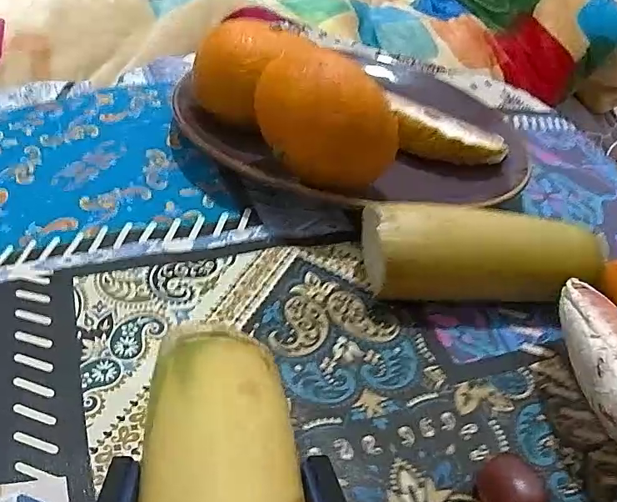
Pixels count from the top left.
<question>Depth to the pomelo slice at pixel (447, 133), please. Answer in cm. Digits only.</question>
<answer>24.9</answer>
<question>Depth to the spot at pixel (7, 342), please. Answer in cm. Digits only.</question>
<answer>14.7</answer>
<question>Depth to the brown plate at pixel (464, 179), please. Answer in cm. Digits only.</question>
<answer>25.3</answer>
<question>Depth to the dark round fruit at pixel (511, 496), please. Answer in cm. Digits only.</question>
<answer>12.3</answer>
